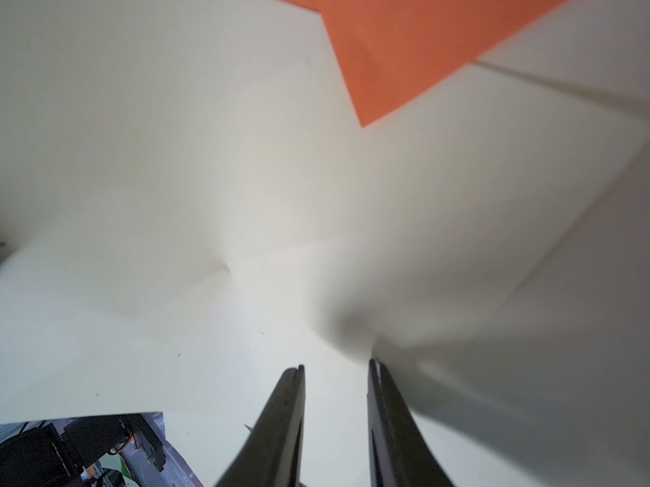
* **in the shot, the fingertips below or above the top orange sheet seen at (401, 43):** below
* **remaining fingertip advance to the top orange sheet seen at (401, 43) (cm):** 1.0
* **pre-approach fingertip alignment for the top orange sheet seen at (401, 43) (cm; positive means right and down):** (+1.5, -9.7)
